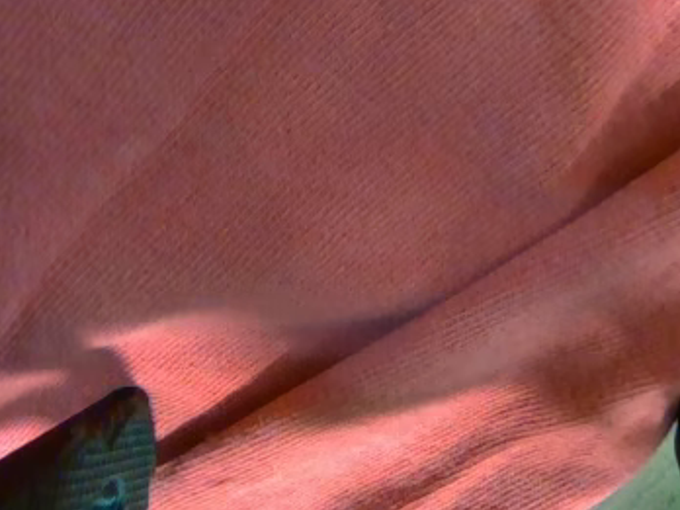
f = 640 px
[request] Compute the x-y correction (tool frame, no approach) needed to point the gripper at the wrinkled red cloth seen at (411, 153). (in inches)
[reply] 0.0 inches right; 1.8 inches up
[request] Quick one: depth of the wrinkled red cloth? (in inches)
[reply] 3.0 inches
